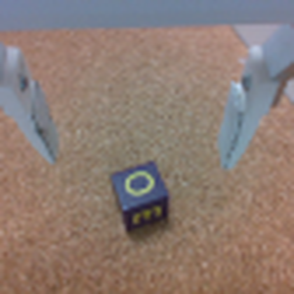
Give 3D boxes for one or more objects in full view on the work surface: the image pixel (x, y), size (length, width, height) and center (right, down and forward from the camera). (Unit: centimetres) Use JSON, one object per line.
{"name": "dark purple cube", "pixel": [141, 194], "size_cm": [3.5, 3.5, 3.5], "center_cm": [-0.5, 3.9, 28.3]}

